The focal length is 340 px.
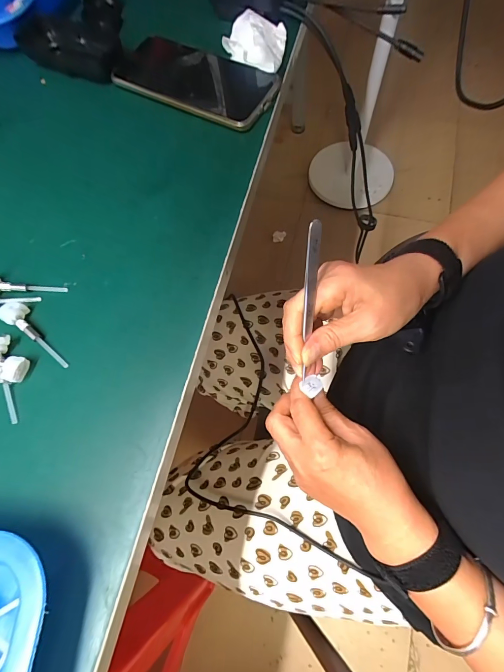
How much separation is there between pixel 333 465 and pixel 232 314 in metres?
0.332

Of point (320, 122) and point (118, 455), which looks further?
point (320, 122)

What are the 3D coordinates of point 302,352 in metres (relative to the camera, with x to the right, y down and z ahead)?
(0.039, 0.013, 0.253)

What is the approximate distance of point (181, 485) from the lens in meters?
0.479

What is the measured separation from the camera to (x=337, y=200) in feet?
3.498

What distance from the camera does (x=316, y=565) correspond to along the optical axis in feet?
1.228

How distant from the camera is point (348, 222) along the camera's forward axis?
3.673 feet

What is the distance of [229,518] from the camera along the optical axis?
0.417m

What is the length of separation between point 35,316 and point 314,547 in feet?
1.217

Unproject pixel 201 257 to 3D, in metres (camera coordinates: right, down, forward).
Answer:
(-0.041, -0.064, 0.281)

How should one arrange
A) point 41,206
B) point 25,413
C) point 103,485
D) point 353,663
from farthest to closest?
1. point 353,663
2. point 41,206
3. point 25,413
4. point 103,485

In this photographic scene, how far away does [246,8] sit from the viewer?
1.167 feet

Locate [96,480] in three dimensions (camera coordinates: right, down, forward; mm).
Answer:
(-102, 96, 225)

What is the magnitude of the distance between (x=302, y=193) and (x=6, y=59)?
0.903m

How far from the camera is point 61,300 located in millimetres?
280

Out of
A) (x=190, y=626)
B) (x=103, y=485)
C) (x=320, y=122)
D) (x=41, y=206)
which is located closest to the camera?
(x=103, y=485)

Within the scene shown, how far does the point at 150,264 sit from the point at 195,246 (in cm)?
4.1

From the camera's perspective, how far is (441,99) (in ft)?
3.840

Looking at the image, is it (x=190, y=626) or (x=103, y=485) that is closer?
(x=103, y=485)

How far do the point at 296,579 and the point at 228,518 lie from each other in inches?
4.08

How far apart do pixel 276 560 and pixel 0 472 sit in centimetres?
30.2

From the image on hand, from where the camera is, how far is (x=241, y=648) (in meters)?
0.758

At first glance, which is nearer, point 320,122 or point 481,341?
point 481,341
